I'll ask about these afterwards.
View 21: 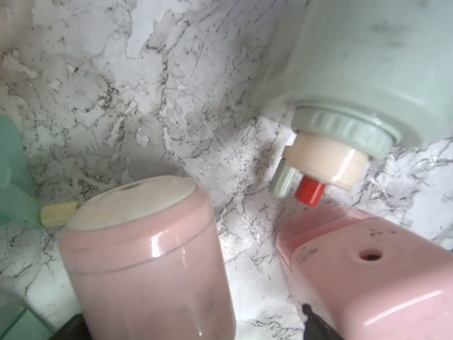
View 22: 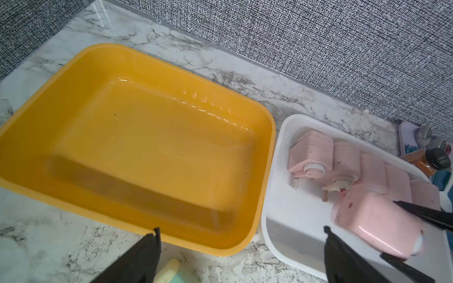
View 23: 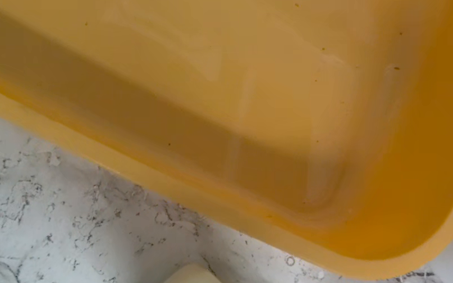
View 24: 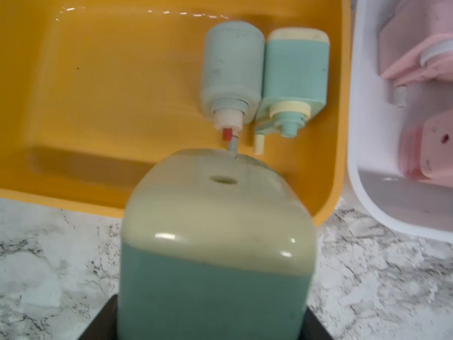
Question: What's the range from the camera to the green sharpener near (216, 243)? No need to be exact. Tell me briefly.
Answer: 6 centimeters, roughly.

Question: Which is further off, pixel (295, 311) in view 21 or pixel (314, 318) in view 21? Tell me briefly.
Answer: It's pixel (295, 311) in view 21.

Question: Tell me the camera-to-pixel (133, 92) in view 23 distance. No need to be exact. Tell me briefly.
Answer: Close to 22 centimeters.

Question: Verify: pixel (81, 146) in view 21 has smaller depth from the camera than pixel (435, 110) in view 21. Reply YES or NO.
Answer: NO

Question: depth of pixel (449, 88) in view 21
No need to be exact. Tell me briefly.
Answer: Roughly 7 centimeters.

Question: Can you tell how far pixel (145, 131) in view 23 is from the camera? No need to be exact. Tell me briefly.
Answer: Roughly 22 centimeters.

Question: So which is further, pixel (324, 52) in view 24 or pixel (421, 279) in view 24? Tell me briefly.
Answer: Pixel (421, 279) in view 24 is further away.

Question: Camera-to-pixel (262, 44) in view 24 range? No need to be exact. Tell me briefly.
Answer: 22 centimeters.

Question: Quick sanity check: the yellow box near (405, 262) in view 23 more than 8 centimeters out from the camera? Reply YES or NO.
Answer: YES

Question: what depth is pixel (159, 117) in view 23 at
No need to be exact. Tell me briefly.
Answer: Maybe 22 centimeters.

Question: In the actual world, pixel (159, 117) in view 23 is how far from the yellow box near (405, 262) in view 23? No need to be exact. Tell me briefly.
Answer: Close to 14 centimeters.

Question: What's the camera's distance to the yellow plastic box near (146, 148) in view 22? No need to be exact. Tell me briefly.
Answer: Maybe 32 centimeters.

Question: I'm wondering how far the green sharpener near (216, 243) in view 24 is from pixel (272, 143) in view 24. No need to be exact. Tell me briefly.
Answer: ~24 centimeters

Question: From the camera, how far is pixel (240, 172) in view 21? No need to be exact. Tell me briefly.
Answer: Its depth is about 16 centimeters.

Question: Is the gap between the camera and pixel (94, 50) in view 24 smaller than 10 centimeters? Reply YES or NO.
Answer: NO

